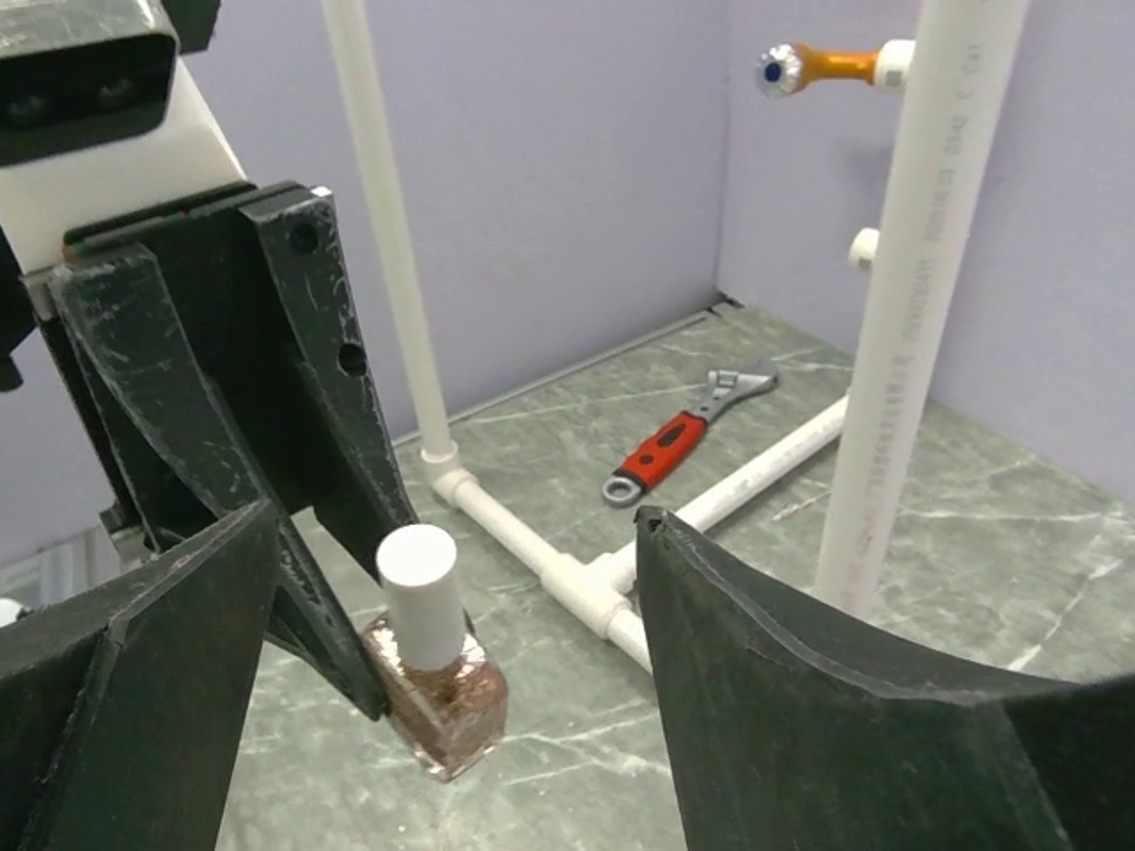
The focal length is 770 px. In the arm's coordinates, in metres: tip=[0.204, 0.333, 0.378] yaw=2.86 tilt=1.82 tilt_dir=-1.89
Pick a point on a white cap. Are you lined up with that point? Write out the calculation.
White cap: pixel (417, 550)
Where the gripper would land if lowered straight down: (475, 627)
Gap right in the picture ~ -0.007 m
Gap up in the picture ~ -0.002 m
Picture right, in the arm's axes = (cos(yaw), sin(yaw)) = (cos(2.86), sin(2.86)) = (-0.961, 0.278)
Picture up, in the arm's axes = (-sin(yaw), cos(yaw)) = (-0.278, -0.961)
Move = gap right * picture right + gap up * picture up = -0.007 * (-0.961, 0.278) + (-0.002) * (-0.278, -0.961) = (0.007, 0.000) m
New position = tip + move = (0.204, 0.333) + (0.007, 0.000) = (0.211, 0.333) m
Distance to move = sqrt(0.007**2 + 0.000**2) = 0.007 m
Lined up (within 0.02 m)? 0.007 < 0.02, so yes
